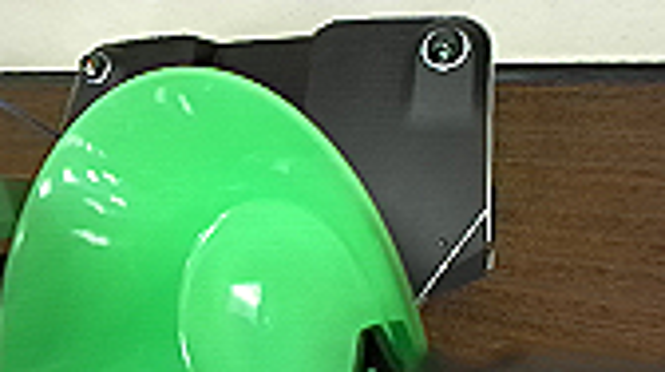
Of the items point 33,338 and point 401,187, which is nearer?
point 33,338

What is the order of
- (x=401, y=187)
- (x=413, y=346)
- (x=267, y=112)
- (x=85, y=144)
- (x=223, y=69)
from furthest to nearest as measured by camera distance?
(x=223, y=69) > (x=401, y=187) > (x=85, y=144) > (x=267, y=112) > (x=413, y=346)

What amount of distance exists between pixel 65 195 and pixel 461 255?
348mm

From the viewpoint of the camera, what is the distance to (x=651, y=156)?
60.7 centimetres

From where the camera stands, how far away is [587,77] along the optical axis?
655mm

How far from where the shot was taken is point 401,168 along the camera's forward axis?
41.4cm

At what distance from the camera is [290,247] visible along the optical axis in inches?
6.52

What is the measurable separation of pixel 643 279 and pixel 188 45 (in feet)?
2.681

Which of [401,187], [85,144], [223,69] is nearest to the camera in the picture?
[85,144]

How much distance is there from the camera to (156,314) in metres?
0.184

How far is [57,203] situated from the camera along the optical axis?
0.552 ft

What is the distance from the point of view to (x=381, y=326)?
0.393 ft

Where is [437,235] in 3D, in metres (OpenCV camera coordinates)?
(0.114, 0.054, 0.387)

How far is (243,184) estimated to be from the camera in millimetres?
170

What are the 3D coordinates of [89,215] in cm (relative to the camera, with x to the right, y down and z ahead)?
(-11.8, 1.5, 17.4)

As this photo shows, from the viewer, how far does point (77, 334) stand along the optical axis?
17.3cm

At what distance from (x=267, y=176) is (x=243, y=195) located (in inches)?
0.85

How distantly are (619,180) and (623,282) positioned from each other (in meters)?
0.172

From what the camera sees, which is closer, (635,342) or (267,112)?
(267,112)

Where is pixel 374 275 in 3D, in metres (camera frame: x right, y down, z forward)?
(0.014, 0.030, 0.119)

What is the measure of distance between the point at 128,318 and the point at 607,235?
70.9 cm

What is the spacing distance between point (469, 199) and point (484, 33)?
0.660 ft

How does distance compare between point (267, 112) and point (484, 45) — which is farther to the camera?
point (484, 45)
